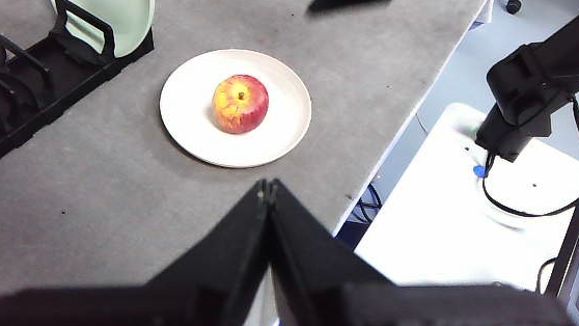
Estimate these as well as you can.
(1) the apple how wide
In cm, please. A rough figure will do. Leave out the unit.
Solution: 7
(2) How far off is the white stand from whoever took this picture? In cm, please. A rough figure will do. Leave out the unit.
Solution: 60
